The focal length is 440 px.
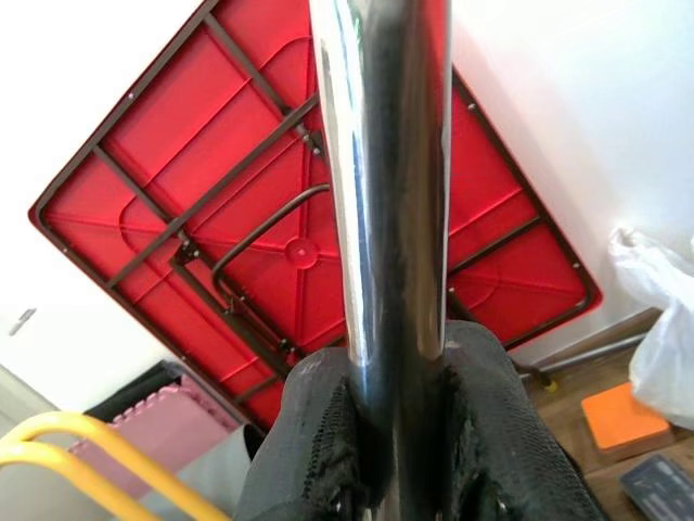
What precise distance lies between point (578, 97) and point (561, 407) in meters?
0.634

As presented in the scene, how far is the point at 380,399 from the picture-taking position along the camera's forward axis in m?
0.070

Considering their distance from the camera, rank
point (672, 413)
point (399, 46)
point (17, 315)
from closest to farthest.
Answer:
point (399, 46)
point (672, 413)
point (17, 315)

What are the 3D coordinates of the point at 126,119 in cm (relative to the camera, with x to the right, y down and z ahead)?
(-41.4, -25.6, 82.4)

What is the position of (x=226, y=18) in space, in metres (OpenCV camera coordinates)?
(-0.200, -0.389, 0.721)

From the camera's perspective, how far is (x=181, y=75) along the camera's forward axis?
771 millimetres

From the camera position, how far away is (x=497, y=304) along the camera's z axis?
0.877m

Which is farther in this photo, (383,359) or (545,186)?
(545,186)

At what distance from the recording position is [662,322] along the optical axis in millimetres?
730

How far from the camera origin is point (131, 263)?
95.7 centimetres

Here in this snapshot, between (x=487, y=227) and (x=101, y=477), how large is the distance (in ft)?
2.890

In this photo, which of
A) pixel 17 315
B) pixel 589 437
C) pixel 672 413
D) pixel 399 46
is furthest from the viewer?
pixel 17 315

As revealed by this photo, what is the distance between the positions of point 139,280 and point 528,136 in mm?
856

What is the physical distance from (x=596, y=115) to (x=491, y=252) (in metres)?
0.301

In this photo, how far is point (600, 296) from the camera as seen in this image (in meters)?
0.834

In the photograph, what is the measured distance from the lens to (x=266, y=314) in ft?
3.142

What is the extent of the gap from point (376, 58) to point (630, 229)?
37.56 inches

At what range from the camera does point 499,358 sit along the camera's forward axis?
0.269 feet

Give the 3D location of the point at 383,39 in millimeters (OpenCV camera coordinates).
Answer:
(5, -32, 66)

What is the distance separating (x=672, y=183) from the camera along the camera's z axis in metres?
0.813

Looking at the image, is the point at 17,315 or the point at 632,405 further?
the point at 17,315

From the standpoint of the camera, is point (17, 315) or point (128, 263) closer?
point (128, 263)

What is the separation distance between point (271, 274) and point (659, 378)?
2.382 ft
